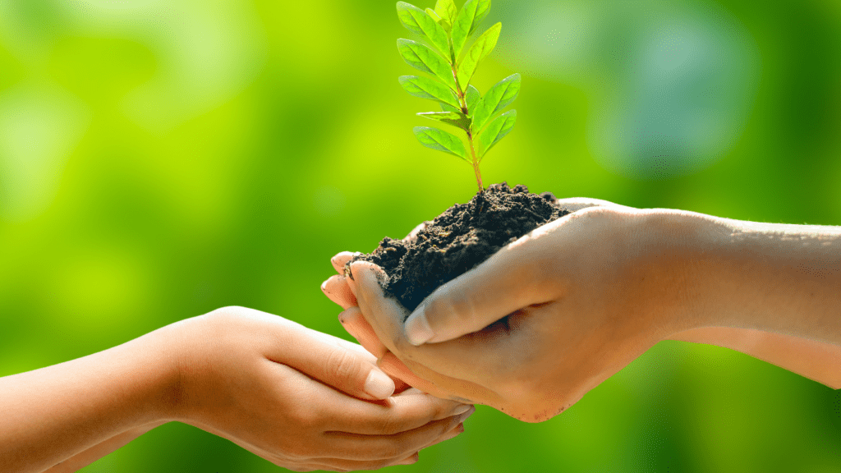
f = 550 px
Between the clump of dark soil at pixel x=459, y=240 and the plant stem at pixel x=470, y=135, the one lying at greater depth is the plant stem.
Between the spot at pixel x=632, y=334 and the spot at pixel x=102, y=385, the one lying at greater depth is the spot at pixel x=102, y=385.
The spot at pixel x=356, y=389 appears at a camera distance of 265 mm.
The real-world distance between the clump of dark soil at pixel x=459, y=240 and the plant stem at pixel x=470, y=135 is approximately 60 mm.
